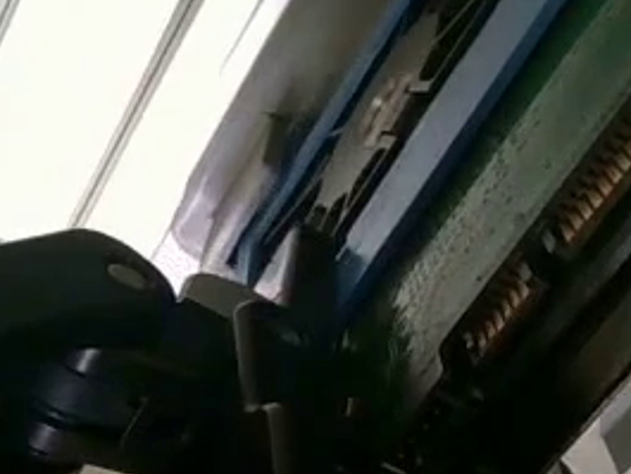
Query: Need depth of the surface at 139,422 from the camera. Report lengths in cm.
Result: 10.6 centimeters.
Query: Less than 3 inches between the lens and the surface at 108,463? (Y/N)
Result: N.
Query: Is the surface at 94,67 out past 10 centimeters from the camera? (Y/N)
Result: Y.
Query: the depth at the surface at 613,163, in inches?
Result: 4.0 inches.
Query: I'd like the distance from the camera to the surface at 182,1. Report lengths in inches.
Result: 9.8 inches.
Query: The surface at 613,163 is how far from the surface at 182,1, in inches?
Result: 6.7 inches.
